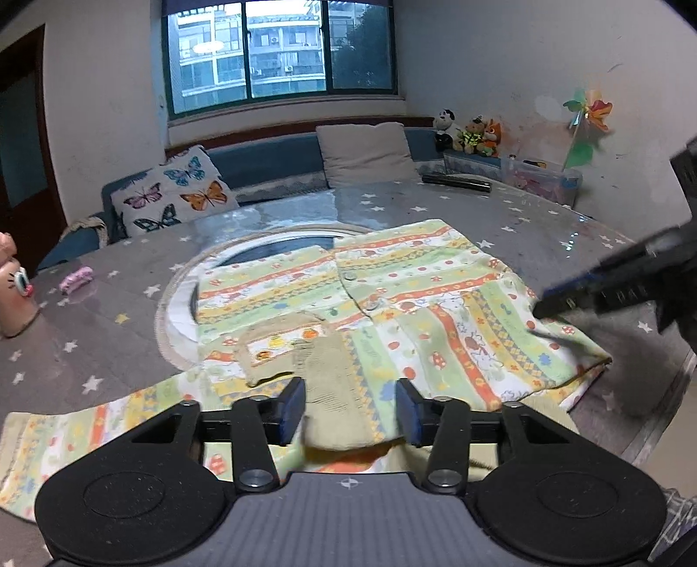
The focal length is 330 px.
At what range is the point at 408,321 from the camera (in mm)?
241

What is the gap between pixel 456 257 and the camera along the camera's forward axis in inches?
14.13

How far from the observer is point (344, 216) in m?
0.517

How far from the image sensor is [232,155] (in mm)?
1639

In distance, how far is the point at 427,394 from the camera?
18.9 centimetres

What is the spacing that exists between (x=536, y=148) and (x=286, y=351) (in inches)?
78.91

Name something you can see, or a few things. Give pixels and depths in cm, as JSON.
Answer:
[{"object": "dark bar", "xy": [458, 182], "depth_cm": 67.2}, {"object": "grey star-print table", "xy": [545, 218], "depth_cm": 50.5}, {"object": "round white mat", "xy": [183, 301], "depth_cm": 32.9}, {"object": "small pink toy", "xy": [76, 279], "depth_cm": 37.4}, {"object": "plastic box", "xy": [545, 177], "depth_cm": 133.4}]

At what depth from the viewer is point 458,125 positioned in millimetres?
2036

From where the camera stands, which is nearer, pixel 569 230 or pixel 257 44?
pixel 569 230

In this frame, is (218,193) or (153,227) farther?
(218,193)

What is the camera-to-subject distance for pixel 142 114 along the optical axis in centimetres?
139.9

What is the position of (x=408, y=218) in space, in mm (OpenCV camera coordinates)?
(90, -138, 496)

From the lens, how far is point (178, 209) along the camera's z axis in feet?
4.547

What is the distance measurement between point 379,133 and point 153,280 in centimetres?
182.4

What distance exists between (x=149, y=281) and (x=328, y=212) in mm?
312

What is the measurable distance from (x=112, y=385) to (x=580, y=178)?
77.00 inches

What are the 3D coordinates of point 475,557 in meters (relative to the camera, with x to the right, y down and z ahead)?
(0.018, 0.038, 0.035)

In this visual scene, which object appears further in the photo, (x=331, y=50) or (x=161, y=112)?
(x=331, y=50)
